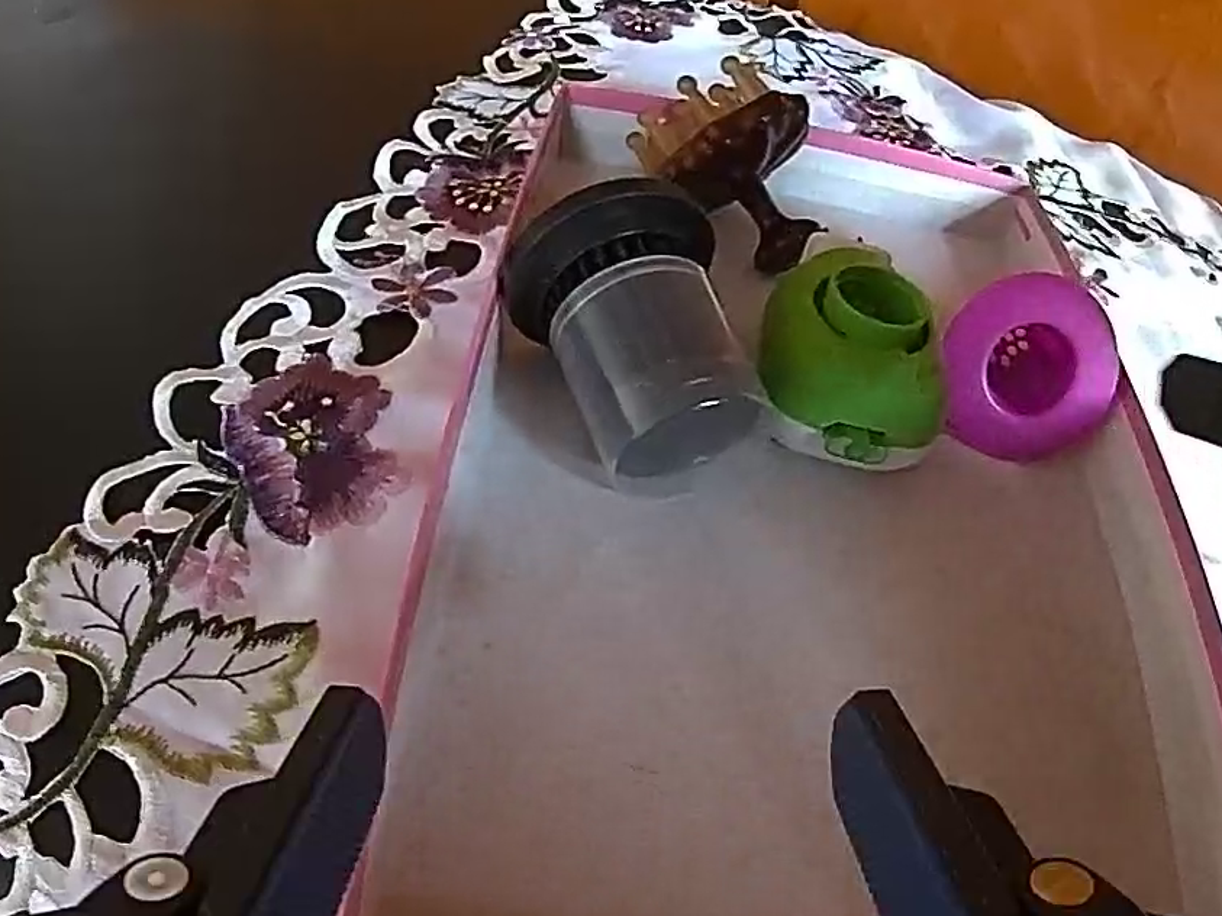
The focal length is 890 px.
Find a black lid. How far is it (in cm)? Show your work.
Pixel: (631, 216)
Opposite edges: (501, 294), (694, 204)
Apparent size = √((694 − 501)² + (294 − 204)²) = 213 px
Real size ≈ 5.4 cm
Depth = focal length × real size / apparent size = 890 × 5.4 / 213 = 22.6 cm
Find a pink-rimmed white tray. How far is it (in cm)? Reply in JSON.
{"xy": [608, 858], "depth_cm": 16.3}
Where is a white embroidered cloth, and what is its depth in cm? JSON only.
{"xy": [221, 577], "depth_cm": 19.3}
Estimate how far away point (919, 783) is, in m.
0.090
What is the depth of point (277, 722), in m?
0.172
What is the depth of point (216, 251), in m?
0.273
